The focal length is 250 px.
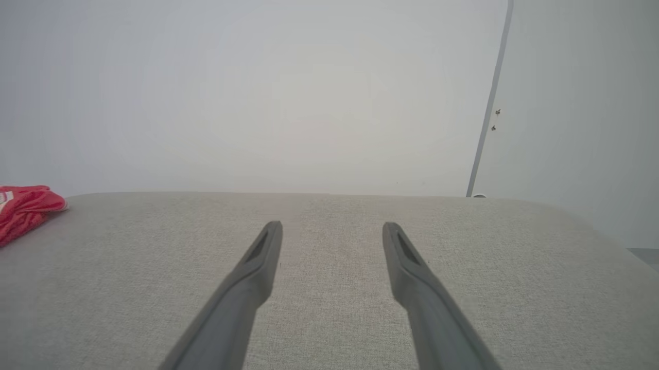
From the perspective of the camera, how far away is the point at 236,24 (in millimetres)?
519

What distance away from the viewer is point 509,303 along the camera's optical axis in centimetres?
24.4

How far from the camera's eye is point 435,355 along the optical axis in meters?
0.060

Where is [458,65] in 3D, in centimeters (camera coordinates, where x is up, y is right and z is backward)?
(24.6, 27.0, -52.4)

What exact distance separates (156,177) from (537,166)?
0.977m

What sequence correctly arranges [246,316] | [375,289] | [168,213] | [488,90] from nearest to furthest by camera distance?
[246,316]
[375,289]
[168,213]
[488,90]

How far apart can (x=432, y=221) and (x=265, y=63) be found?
46.3 centimetres

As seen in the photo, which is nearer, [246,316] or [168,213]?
[246,316]

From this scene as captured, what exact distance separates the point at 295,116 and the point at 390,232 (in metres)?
0.535

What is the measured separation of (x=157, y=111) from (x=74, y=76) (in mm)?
219

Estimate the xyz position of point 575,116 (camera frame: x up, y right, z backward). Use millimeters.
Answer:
(152, 554, -555)

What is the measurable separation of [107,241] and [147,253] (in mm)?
85

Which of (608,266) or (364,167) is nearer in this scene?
(608,266)

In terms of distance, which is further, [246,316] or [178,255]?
[178,255]

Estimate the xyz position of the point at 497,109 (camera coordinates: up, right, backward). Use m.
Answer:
(0.168, 0.378, -0.565)

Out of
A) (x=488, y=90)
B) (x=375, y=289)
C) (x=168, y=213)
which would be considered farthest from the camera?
(x=488, y=90)

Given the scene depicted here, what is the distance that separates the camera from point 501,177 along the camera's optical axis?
2.064 feet

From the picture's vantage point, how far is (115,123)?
2.080 ft

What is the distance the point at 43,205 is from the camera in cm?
42.0

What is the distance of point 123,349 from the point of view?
21.7 centimetres

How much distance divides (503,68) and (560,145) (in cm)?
24.1

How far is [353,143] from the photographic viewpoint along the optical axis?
1.998 ft

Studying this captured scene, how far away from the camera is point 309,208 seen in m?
0.417
